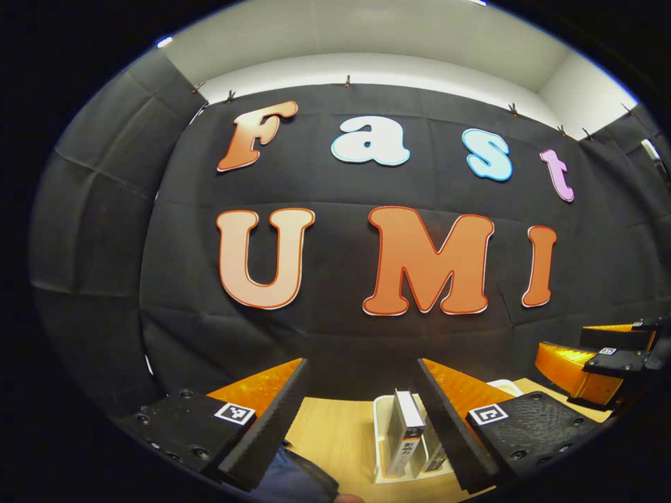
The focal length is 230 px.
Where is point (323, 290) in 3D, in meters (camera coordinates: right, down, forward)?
(-0.034, 0.120, 0.593)

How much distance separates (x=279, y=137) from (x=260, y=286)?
0.530 meters

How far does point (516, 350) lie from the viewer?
54.6 cm

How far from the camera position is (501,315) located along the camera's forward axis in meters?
0.552

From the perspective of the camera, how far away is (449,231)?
56.6cm

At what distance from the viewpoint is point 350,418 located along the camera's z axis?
1.687ft

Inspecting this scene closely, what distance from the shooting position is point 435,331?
0.571 m

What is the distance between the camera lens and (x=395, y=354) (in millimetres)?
587

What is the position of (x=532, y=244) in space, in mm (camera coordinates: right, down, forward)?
(630, -31, 514)

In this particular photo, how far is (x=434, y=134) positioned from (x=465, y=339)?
76.6 cm

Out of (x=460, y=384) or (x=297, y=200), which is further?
(x=297, y=200)

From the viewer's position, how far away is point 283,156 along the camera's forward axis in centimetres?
61.3

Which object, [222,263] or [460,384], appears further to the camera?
[222,263]

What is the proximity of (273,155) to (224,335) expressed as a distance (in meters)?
0.676

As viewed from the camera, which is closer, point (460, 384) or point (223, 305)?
point (460, 384)

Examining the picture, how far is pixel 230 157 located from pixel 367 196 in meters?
0.485

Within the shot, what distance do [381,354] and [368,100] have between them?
957 mm

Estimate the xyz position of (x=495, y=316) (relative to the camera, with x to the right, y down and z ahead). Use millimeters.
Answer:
(506, 234, 556)

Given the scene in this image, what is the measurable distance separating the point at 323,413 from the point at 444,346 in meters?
0.465

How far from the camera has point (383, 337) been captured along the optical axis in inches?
23.02

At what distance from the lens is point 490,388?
73mm
